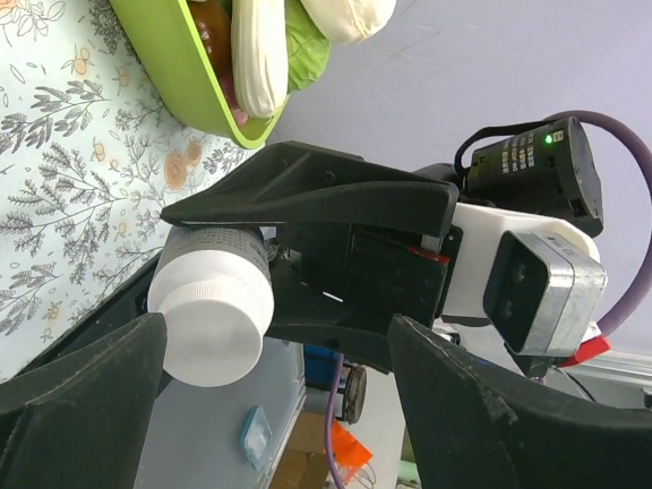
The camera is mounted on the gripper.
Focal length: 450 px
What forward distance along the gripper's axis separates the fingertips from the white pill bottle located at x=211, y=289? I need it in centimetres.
About 1.1 centimetres
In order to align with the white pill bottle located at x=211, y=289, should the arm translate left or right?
Left
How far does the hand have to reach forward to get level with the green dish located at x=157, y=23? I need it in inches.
About 10.4 inches
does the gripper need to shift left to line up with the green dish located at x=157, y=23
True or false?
True
